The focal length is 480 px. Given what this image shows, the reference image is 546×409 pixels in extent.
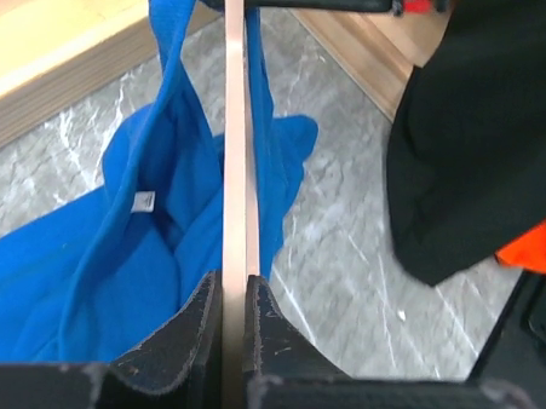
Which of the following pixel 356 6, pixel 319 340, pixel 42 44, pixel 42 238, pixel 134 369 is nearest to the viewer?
pixel 134 369

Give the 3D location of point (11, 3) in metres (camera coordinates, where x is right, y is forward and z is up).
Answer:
(-0.222, 0.400, 0.171)

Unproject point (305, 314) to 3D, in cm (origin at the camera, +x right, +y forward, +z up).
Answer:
(2.5, 36.5, -8.5)

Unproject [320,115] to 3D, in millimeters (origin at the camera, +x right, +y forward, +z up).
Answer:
(44, 455, 84)

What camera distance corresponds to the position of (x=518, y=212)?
332 mm

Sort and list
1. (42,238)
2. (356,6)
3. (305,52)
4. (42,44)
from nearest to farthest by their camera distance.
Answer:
(356,6), (42,238), (42,44), (305,52)

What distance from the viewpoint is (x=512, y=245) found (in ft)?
1.317

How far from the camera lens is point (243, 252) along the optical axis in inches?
5.30

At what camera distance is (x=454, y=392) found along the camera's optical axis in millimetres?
33

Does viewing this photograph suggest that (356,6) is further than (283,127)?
No

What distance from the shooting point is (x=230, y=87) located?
169mm

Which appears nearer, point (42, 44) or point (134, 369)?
point (134, 369)

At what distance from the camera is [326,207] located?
0.413 meters

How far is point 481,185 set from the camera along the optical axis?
1.168 feet

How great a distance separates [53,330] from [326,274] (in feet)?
0.678

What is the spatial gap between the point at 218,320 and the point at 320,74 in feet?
1.343

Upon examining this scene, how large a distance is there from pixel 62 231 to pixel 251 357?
29.2cm

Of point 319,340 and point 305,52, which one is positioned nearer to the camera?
point 319,340

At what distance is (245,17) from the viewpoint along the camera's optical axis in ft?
0.630

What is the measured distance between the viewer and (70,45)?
0.344 m

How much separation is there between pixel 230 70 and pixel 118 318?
174mm

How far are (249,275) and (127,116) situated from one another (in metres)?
0.296
